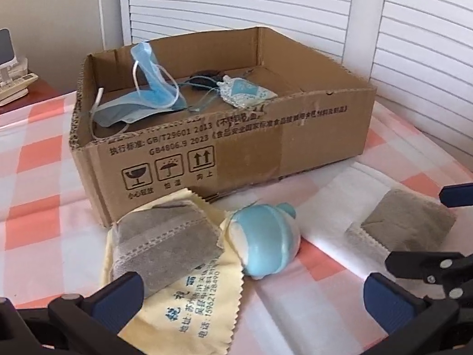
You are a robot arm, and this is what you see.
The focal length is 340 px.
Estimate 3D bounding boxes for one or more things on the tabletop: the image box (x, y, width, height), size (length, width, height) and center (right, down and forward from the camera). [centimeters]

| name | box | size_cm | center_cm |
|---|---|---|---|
| light blue round toy | [228, 203, 73, 76] | [4.4, 3.6, 4.2] | [1.9, 4.6, 21.4] |

